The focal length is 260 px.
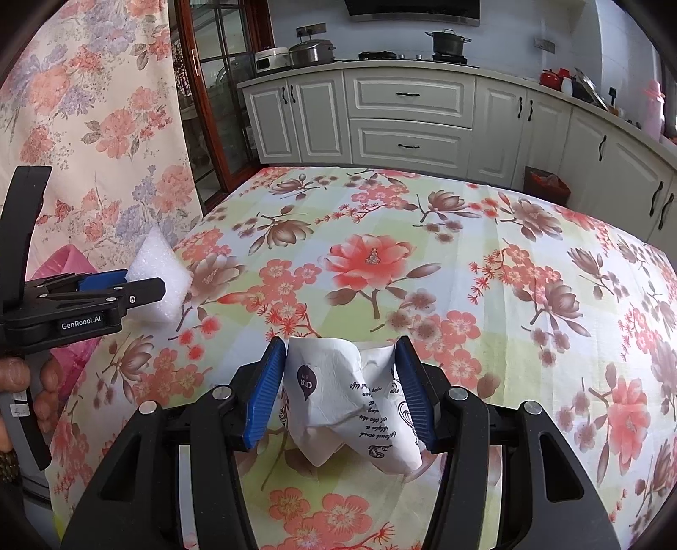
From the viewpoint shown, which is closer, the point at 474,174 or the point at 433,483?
the point at 433,483

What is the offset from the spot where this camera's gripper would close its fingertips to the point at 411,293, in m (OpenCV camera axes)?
(0.056, -0.025, 0.073)

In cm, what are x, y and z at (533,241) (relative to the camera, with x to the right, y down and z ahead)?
(21.3, -4.2, 22.8)

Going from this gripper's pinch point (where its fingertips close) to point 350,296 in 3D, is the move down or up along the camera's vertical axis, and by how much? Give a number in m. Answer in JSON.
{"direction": "up", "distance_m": 0.023}

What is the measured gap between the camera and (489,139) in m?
1.128

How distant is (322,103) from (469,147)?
91.9cm

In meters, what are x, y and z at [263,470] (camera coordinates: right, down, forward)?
(-0.046, 0.116, 0.123)

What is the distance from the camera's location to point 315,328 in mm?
192

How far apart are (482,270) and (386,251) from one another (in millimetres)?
92

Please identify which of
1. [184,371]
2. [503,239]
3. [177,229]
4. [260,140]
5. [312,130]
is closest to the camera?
[184,371]

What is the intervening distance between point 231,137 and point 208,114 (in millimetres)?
354

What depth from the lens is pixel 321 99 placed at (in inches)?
52.06

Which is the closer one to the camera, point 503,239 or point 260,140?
point 503,239

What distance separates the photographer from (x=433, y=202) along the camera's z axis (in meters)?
0.290

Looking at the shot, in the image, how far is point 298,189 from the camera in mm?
348

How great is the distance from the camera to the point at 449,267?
21.6cm

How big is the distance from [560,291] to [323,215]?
0.266 meters

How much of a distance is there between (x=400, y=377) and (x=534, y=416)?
0.189 feet

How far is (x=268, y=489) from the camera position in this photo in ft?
0.375

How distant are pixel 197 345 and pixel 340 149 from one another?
5.347 ft

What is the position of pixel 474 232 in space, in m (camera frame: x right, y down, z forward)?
(0.140, -0.050, 0.245)

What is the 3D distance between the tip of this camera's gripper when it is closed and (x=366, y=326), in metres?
0.061

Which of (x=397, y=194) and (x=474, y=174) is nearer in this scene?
(x=397, y=194)

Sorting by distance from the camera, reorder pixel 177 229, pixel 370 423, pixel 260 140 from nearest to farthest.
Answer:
pixel 370 423
pixel 177 229
pixel 260 140

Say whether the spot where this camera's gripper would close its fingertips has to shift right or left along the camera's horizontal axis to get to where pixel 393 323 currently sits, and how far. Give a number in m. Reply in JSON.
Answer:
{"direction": "right", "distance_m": 0.038}

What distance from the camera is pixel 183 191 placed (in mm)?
560

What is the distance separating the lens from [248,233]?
11.42 inches
